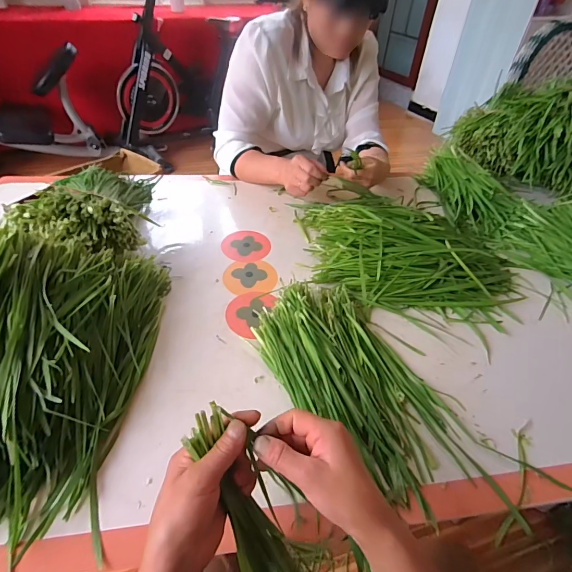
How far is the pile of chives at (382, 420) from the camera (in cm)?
49.1
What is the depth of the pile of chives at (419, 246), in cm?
69.3
